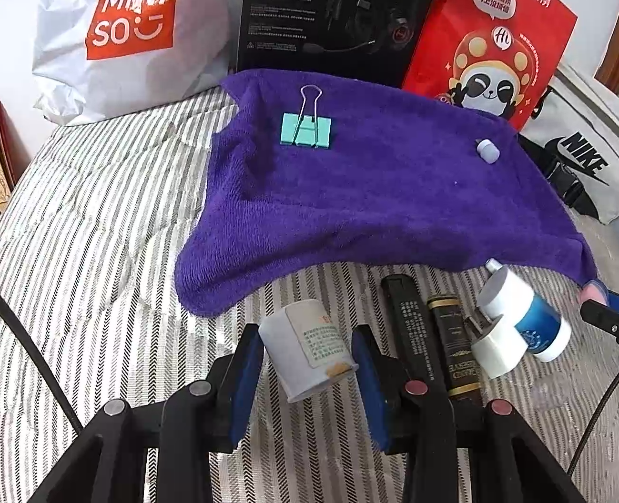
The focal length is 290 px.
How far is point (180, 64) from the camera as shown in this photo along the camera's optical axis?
8.86 inches

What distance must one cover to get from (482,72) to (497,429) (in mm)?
401

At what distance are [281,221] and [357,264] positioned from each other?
2.47 inches

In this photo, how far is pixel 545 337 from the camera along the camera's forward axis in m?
0.143

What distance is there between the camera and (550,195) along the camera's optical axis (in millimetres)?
244

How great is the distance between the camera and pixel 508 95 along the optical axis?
0.307 m

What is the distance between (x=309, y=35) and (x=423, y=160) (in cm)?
18.8

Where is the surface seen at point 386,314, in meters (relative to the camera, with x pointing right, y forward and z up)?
(0.046, 0.167, -0.037)

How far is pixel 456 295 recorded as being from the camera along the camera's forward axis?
0.600 ft

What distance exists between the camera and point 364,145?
0.840 ft

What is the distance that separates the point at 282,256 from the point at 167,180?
11.7 cm

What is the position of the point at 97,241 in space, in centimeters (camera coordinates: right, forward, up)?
(-14.4, 16.1, 0.8)

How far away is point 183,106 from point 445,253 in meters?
0.289

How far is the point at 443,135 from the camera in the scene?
30.5cm

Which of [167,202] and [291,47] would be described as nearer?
[167,202]

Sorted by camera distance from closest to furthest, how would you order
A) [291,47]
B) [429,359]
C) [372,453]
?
[372,453]
[429,359]
[291,47]

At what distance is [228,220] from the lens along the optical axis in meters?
0.142

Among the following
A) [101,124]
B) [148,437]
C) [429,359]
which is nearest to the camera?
[148,437]

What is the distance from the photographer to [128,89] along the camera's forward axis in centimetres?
21.6

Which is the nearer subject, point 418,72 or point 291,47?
point 291,47

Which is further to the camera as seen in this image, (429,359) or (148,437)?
(429,359)

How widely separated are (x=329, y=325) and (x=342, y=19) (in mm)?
319

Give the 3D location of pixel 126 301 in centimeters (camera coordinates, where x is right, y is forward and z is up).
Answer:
(-10.5, 14.3, -2.8)
